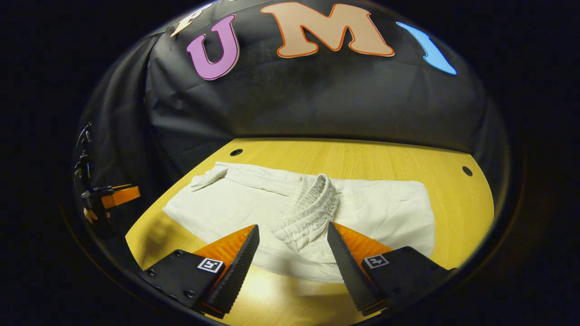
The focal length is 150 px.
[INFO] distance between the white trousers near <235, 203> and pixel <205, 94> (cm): 48
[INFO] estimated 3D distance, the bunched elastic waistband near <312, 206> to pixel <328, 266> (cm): 10
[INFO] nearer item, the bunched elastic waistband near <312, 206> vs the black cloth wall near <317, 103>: bunched elastic waistband
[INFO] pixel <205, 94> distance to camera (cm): 43
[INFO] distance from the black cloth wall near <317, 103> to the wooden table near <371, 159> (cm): 26
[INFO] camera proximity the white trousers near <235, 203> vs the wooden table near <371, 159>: white trousers
